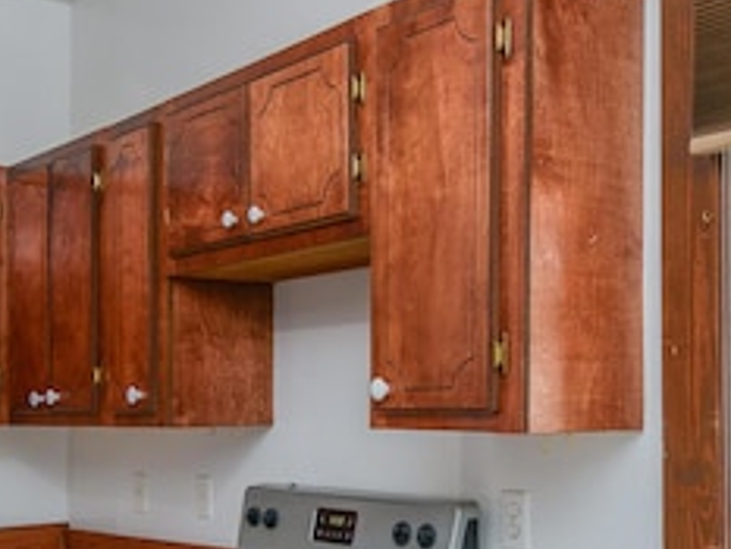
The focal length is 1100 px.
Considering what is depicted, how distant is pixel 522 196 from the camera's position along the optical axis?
5.89ft

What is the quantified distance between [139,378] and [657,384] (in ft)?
4.61

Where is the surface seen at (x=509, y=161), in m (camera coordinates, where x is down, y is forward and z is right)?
(-0.18, 1.81, 0.24)

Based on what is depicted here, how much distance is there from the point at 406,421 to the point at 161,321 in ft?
3.23

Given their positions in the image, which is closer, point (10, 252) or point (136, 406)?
point (136, 406)

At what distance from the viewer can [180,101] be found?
8.91 feet

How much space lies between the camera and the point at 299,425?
2.80 metres

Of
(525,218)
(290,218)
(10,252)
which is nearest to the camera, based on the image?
(525,218)

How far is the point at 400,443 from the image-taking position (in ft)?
8.09

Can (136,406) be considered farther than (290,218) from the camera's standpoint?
Yes

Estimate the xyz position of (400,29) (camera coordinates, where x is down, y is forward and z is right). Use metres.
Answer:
(-0.44, 2.05, 0.07)

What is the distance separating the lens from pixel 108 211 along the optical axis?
296 centimetres

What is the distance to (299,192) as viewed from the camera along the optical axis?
2.27 metres

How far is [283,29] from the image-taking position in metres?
2.92

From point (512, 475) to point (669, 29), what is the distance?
889 mm

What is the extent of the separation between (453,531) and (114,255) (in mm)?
1257

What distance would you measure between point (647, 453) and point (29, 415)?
6.47ft

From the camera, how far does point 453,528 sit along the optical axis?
215 centimetres

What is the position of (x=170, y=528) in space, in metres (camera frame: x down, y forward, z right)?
(0.76, 3.24, -0.58)

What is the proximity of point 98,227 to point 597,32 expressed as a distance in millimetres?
1573

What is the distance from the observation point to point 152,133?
281cm

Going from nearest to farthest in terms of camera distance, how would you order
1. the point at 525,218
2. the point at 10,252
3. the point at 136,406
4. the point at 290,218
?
1. the point at 525,218
2. the point at 290,218
3. the point at 136,406
4. the point at 10,252

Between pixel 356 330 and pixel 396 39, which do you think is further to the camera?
pixel 356 330
